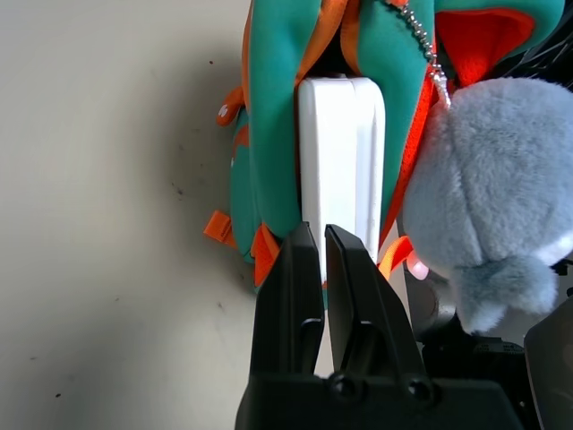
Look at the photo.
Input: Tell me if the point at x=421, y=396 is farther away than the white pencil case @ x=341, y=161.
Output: nope
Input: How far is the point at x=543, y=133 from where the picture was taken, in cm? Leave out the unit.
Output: 12.9
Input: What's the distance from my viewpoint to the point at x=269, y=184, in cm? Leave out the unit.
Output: 15.9
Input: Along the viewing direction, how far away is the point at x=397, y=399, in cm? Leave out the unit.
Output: 5.9
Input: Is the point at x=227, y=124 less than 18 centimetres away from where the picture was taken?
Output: nope
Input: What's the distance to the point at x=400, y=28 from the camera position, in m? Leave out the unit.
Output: 0.126
